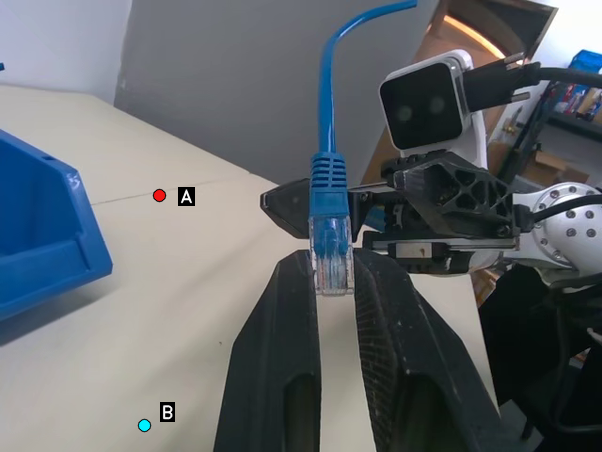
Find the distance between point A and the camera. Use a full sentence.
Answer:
From the lens, point A is about 16.2 in away.
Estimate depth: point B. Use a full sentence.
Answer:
The picture puts point B at a depth of 6.9 in.
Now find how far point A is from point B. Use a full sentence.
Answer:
The segment joining point B and point A has a length of 11.1 in.
